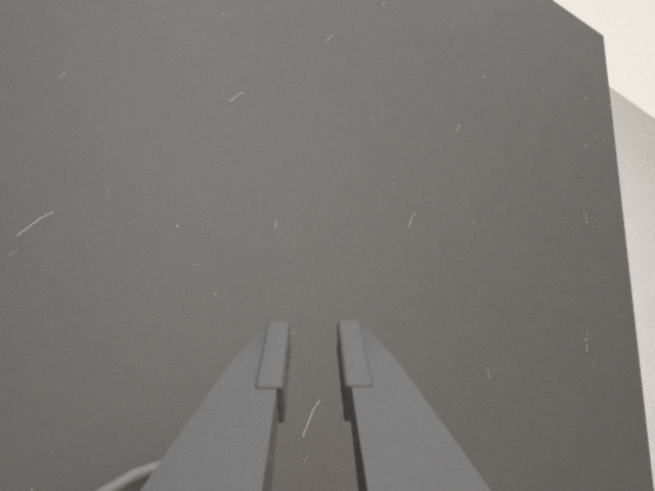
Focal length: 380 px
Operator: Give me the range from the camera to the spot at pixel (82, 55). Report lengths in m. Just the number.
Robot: 0.235
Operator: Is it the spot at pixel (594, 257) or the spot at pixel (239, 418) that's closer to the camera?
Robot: spot at pixel (239, 418)
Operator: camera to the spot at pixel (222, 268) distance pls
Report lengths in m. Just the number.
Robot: 0.193
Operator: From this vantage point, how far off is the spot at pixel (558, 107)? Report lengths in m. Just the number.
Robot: 0.500
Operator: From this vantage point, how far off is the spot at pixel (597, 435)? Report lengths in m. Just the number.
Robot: 0.227
